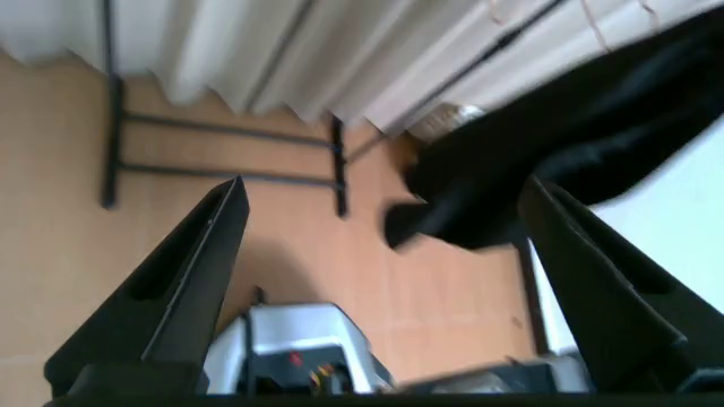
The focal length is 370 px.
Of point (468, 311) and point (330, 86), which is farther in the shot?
point (468, 311)

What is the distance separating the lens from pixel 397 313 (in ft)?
4.540

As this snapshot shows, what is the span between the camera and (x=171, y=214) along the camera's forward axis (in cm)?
108.6

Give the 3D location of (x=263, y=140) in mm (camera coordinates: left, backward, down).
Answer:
(339, -1311, -212)

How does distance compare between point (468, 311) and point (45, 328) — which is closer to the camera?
point (45, 328)

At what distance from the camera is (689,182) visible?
1304mm

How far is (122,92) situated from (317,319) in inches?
35.32

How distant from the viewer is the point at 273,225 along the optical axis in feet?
4.068

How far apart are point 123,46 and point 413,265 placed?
3.894ft

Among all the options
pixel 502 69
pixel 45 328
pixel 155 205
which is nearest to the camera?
pixel 45 328

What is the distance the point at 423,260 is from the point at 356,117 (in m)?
0.633

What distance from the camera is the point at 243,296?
1.123 meters

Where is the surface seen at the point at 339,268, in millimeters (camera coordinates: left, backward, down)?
(69, -1319, 238)

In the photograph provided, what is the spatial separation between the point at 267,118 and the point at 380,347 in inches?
35.85

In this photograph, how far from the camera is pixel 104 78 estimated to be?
1106 millimetres

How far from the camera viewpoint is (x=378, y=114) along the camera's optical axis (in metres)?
1.504

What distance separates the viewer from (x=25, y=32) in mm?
920

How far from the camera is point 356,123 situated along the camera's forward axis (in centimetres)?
144.5

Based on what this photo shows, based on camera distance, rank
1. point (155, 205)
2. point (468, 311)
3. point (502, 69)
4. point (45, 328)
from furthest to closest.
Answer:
point (468, 311) → point (502, 69) → point (155, 205) → point (45, 328)

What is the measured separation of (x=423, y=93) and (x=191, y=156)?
809 millimetres

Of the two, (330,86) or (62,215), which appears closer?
(62,215)

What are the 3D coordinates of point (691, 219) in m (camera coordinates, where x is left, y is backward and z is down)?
(-1.158, -1.290, 0.068)

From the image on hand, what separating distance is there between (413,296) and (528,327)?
681 millimetres
